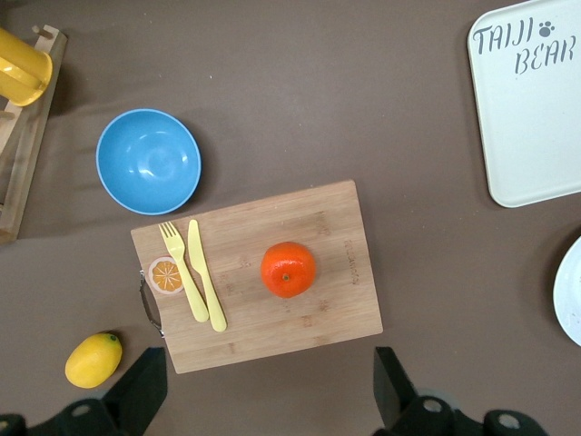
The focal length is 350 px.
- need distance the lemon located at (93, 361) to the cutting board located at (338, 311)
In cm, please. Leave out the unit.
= 36.3
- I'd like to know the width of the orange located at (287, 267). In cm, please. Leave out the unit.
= 7.4
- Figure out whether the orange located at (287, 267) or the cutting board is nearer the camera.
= orange
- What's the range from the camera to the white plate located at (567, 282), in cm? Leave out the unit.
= 51.1
